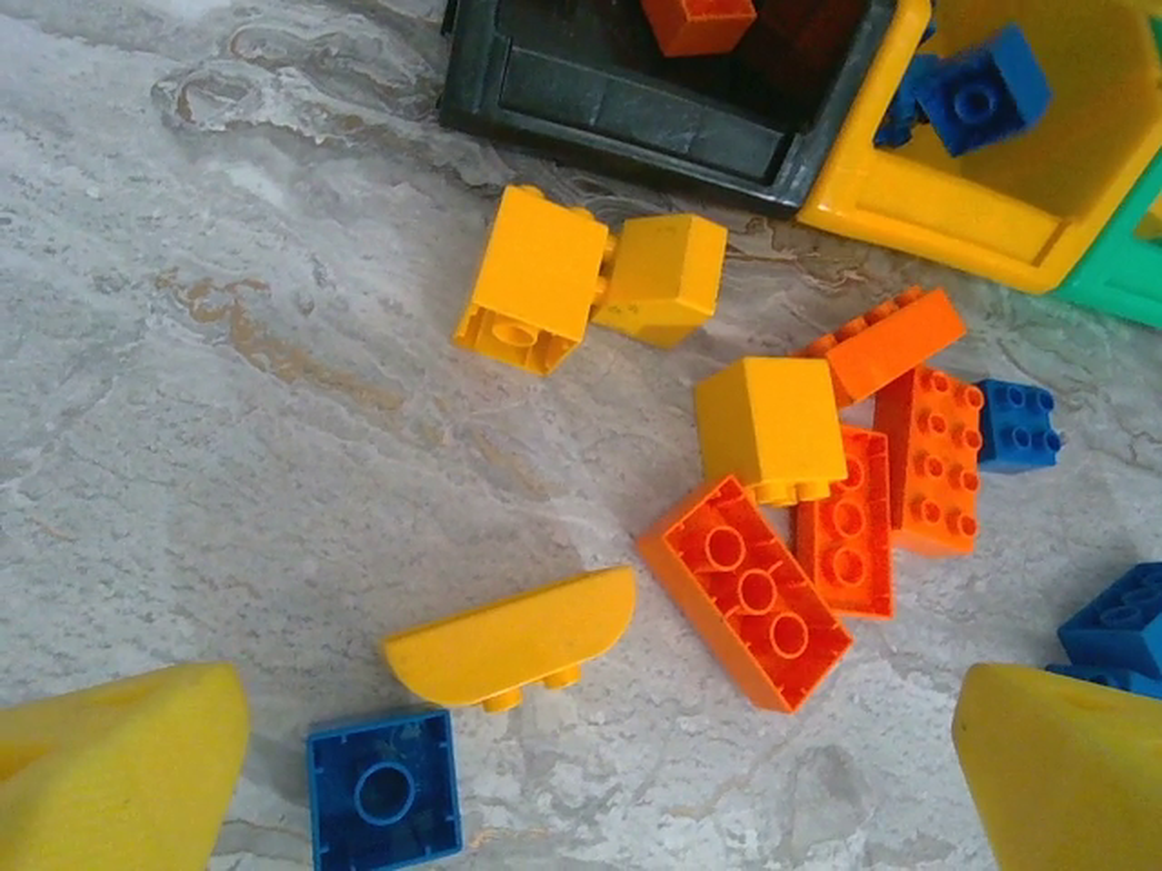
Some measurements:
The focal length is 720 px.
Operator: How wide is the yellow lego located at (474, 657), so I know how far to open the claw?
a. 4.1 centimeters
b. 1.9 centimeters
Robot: b
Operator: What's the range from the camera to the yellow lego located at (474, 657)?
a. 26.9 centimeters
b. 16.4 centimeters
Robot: b
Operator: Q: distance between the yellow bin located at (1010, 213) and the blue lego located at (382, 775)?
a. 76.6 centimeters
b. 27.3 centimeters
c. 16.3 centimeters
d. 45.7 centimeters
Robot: b
